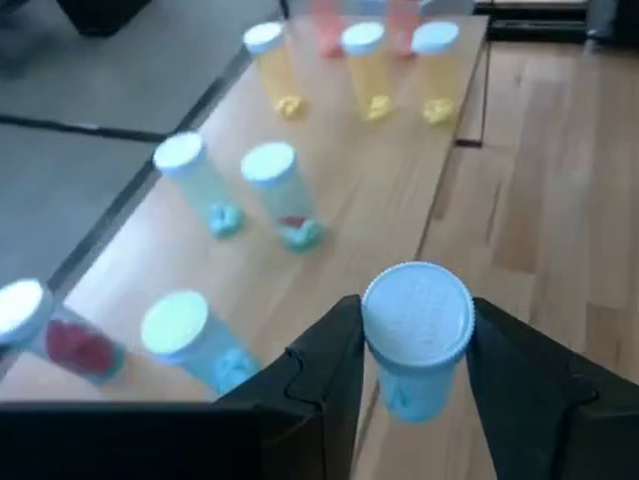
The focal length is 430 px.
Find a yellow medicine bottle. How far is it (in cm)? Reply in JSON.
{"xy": [265, 35], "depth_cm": 28.6}
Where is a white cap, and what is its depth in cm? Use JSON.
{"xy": [416, 300], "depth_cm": 9.8}
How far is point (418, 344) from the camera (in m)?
0.093
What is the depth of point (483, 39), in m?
0.355
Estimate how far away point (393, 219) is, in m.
0.252
